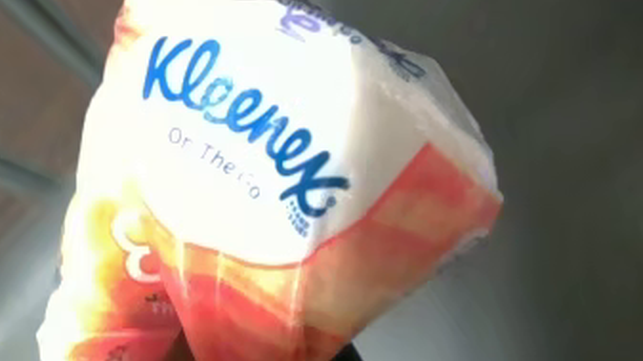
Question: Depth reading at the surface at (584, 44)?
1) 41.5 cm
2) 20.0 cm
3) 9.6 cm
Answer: 2

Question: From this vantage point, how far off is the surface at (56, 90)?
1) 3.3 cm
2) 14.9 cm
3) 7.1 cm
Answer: 2

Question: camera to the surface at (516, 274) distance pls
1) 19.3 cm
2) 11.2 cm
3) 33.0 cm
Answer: 1

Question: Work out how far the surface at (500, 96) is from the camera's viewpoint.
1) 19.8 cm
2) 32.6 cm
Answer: 1

